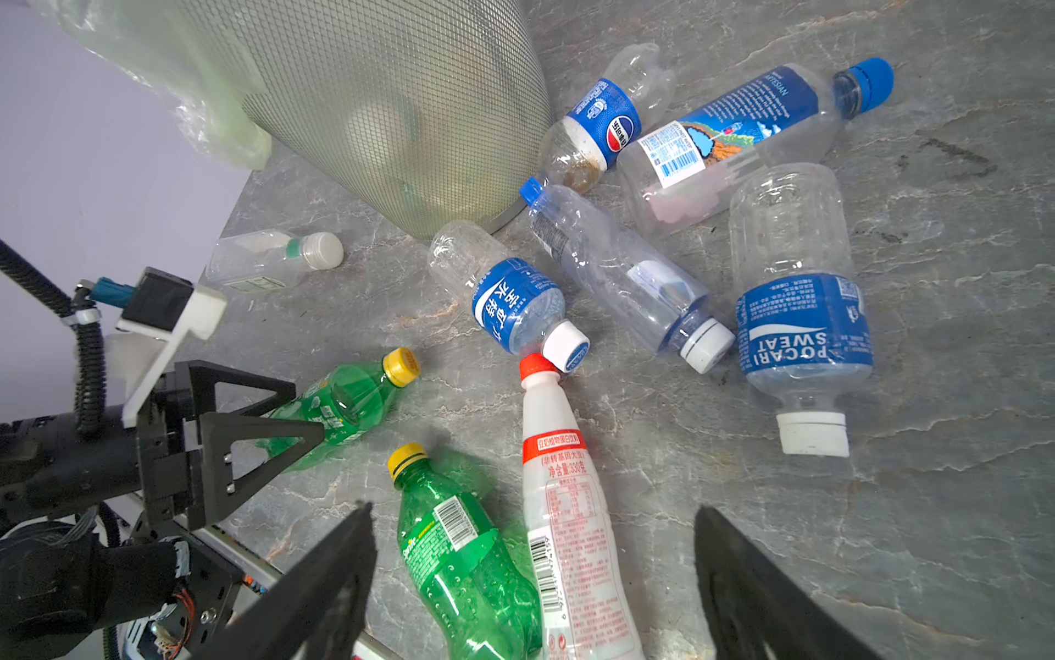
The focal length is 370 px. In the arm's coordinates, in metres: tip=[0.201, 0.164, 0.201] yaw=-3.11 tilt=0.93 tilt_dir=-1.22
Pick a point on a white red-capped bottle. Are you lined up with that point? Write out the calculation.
White red-capped bottle: at (570, 543)
Where the gripper would land if lowered vertically: (635, 498)
Gap right in the image ~ -0.032 m
Gap up in the image ~ -0.020 m
Image right, in the arm's axes = (cos(yaw), sin(yaw)) = (cos(-3.11), sin(-3.11)) = (-1.000, -0.032)
Image up, in the arm's axes = (-sin(yaw), cos(yaw)) = (0.032, -1.000)
Move = gap right * image right + gap up * image up = -0.032 * (-1.000, -0.032) + (-0.020) * (0.032, -1.000) = (0.031, 0.021) m
Target = tip + move = (0.201, 0.164) + (0.031, 0.021) = (0.232, 0.185) m
Distance to move = sqrt(0.031**2 + 0.021**2) = 0.037 m
Lined up (within 0.02 m)? 0.037 >= 0.02, so no
